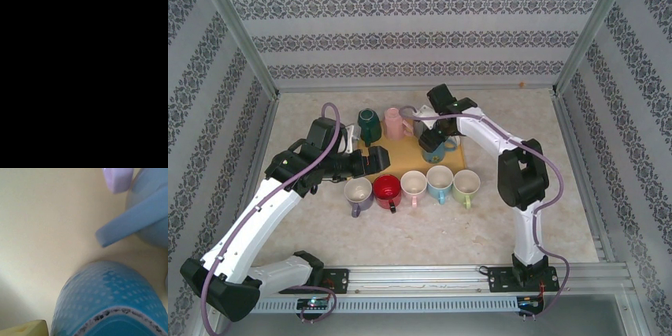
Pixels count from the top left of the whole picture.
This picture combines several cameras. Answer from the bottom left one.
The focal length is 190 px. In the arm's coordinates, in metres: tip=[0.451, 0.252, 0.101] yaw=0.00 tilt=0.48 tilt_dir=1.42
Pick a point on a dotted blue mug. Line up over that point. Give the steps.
Dotted blue mug: at (111, 323)
Going straight down, the gripper lands at: (112, 329)
Offset right in the picture: about -0.002 m
Offset up in the picture: about 0.009 m
Picture right, in the arm's axes = (cos(yaw), sin(yaw)) = (cos(0.00), sin(0.00)) = (1.000, 0.000)
Picture up, in the arm's axes = (-sin(yaw), cos(yaw)) = (0.000, 1.000)
Move = offset right * picture right + offset up * picture up = -0.002 * (1.000, 0.000) + 0.009 * (0.000, 1.000) = (-0.002, 0.009) m
Target = tip + move = (0.451, 0.252) + (-0.002, 0.009) = (0.449, 0.261) m
Distance to move = sqrt((-0.002)^2 + 0.009^2) = 0.009 m
Lined up before moving (within 0.02 m)? 0.009 < 0.02, so yes
